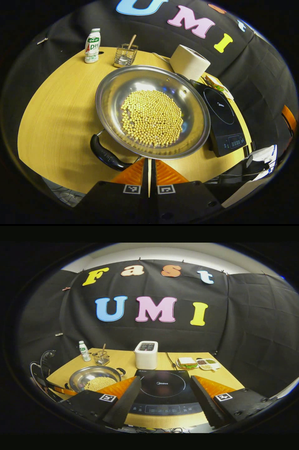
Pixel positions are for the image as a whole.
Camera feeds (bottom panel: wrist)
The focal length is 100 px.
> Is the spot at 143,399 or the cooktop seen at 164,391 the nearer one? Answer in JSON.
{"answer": "spot at 143,399"}
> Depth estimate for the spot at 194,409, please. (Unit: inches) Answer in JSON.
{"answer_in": 7.7}
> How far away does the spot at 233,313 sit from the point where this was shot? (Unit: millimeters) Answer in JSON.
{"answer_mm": 649}
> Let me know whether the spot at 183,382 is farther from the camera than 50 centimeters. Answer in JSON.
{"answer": false}
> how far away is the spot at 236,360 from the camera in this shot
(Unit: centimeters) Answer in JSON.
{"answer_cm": 62.4}
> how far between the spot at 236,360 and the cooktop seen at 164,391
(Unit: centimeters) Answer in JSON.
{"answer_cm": 90.0}
